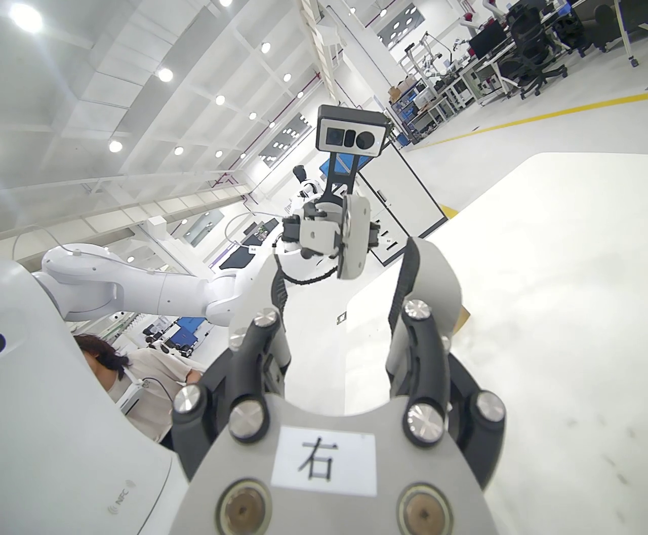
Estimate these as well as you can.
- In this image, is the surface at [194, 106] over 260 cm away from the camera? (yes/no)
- Yes
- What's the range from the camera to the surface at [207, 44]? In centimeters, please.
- Roughly 333.8 cm from the viewpoint.
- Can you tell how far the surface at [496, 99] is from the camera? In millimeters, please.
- I'd say 4273 mm.
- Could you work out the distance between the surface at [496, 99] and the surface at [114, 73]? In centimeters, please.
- Just about 600.2 cm.
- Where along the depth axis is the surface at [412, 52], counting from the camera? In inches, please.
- Roughly 219.9 in.
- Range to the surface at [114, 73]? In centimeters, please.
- About 266.2 cm from the camera.
